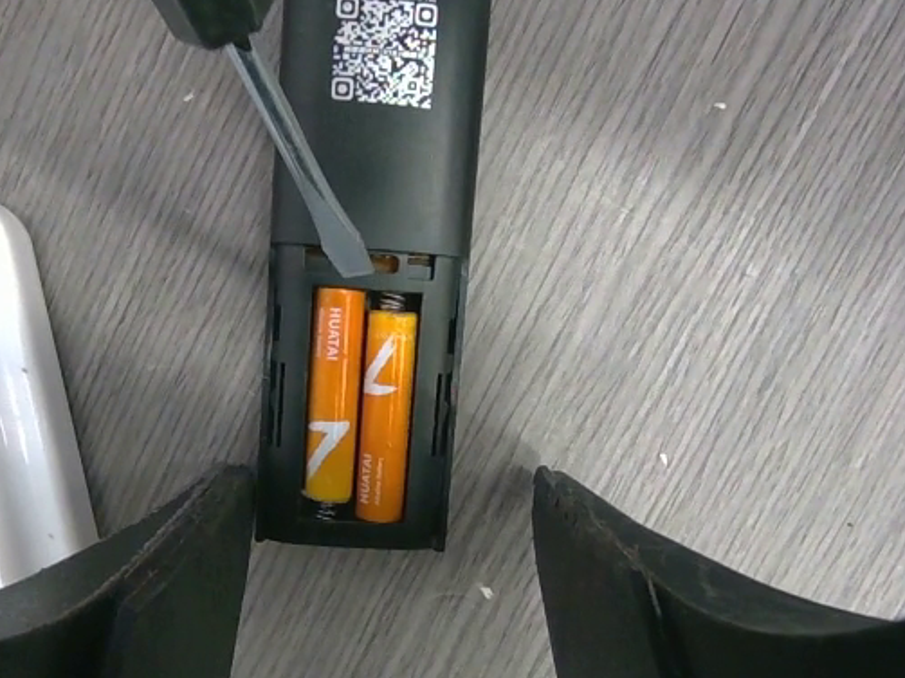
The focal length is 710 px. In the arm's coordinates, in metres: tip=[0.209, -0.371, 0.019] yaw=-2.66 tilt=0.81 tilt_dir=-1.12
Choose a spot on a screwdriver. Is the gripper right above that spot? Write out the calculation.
Screwdriver: pixel (213, 4)
Going straight down, the gripper lands at: (393, 483)
Gap right in the picture ≈ -0.019 m
Gap up in the picture ≈ 0.064 m
Picture right, in the arm's axes = (cos(yaw), sin(yaw)) = (cos(-2.66), sin(-2.66)) = (-0.886, -0.463)
Picture up, in the arm's axes = (-sin(yaw), cos(yaw)) = (0.463, -0.886)
Move = gap right * picture right + gap up * picture up = -0.019 * (-0.886, -0.463) + 0.064 * (0.463, -0.886) = (0.046, -0.048) m
Goal = tip + move = (0.209, -0.371) + (0.046, -0.048) = (0.255, -0.419) m
Length of the move = sqrt(0.046^2 + (-0.048)^2) = 0.066 m
Lined up (within 0.02 m)? 0.066 >= 0.02, so no
